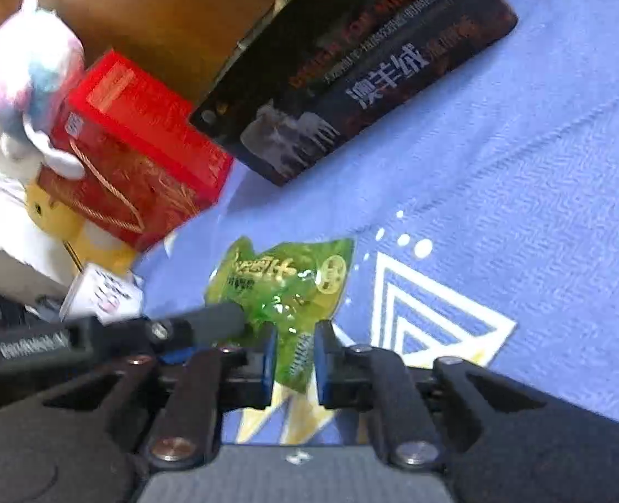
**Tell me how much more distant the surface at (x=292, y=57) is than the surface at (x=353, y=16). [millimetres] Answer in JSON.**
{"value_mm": 29}

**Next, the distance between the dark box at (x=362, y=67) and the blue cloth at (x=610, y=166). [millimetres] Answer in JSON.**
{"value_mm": 160}

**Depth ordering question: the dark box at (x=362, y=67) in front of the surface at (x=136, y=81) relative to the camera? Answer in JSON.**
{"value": true}

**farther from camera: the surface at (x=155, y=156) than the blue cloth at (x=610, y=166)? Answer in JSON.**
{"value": true}

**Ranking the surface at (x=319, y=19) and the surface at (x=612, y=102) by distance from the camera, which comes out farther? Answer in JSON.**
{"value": "surface at (x=319, y=19)"}

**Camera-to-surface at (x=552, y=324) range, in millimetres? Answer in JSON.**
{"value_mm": 91}

